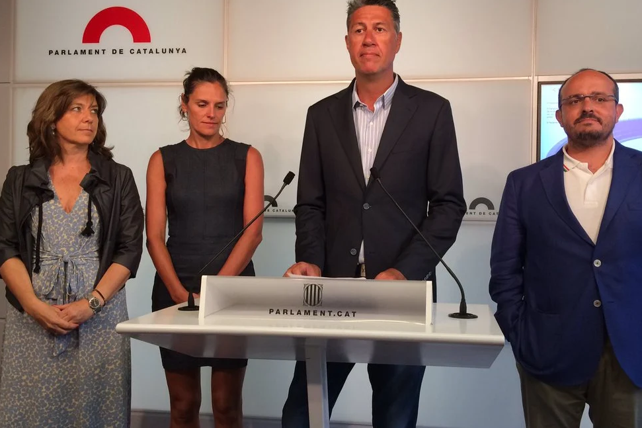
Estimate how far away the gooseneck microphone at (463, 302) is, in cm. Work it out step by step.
Edges: (374, 167), (457, 318)
Actual size across the line of sight ≈ 42.7 cm
Apparent size = sqrt((457 - 374)^2 + (318 - 167)^2) = 172 px
Focal length ≈ 700 px
Depth = focal length * actual size / apparent size = 700 * 42.7 / 172 = 173.8 cm
